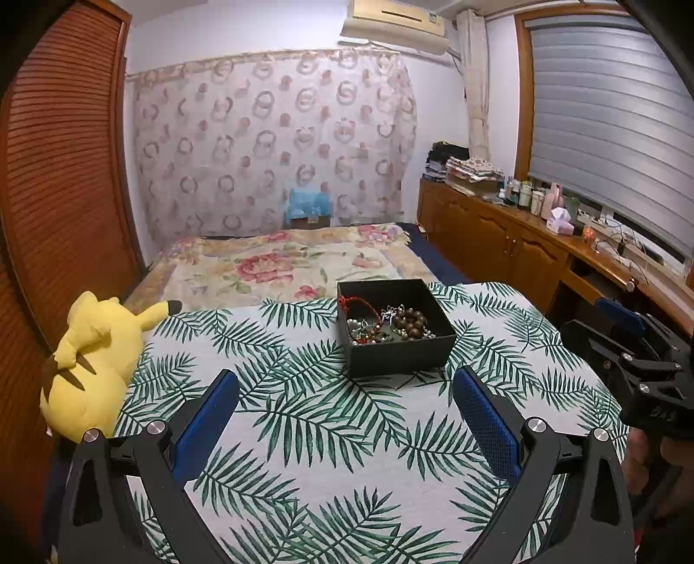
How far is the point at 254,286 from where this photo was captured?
1.004m

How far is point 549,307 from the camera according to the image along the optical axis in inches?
42.77

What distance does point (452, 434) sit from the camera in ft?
0.791

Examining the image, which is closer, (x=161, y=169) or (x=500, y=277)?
(x=500, y=277)

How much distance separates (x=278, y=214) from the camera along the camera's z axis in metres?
2.031

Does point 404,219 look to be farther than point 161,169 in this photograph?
Yes

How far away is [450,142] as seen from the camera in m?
1.952

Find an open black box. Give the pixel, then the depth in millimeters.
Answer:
[401, 356], 294 millimeters

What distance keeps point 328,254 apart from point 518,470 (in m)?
1.239

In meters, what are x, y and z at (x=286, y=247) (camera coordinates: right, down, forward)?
(-0.305, -0.242, 1.313)

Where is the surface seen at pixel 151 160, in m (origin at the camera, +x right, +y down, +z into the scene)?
(-1.531, -1.057, 1.468)

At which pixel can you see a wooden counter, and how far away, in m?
(542, 243), 1.074 m

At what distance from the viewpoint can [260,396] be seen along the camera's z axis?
278 millimetres

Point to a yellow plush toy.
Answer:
(96, 369)

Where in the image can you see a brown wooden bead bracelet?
[410, 321]

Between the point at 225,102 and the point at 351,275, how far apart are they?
1.665 m

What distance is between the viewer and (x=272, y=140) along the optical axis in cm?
171.6

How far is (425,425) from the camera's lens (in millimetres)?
254

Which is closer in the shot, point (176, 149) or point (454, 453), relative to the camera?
point (454, 453)

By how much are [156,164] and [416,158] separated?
2.166 metres

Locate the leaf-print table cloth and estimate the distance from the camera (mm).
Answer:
(304, 434), 243 mm

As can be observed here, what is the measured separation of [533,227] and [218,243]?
1695mm

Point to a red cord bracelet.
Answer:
(360,304)
